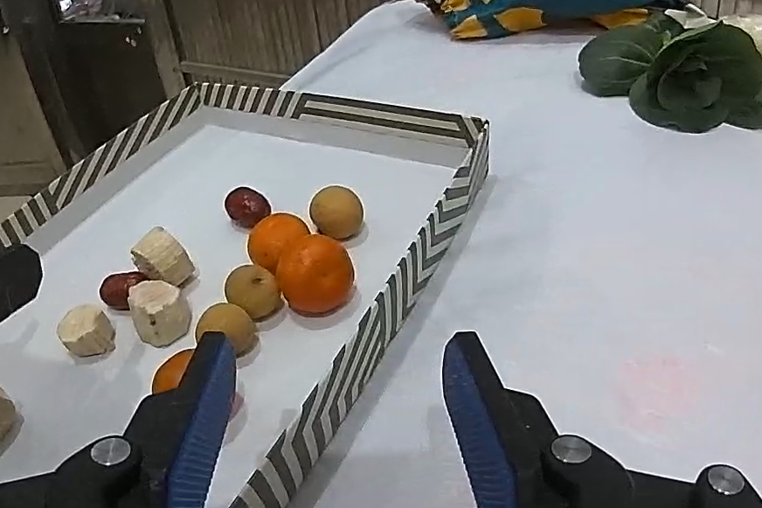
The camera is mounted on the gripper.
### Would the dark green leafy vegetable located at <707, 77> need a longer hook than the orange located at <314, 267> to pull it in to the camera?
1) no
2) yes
2)

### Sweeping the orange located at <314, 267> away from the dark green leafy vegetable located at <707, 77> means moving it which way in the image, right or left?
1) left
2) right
1)

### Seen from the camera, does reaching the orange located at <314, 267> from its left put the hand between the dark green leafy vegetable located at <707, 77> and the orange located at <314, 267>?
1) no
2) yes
1)

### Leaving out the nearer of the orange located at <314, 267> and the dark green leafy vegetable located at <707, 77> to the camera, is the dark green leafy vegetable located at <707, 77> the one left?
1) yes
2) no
1)

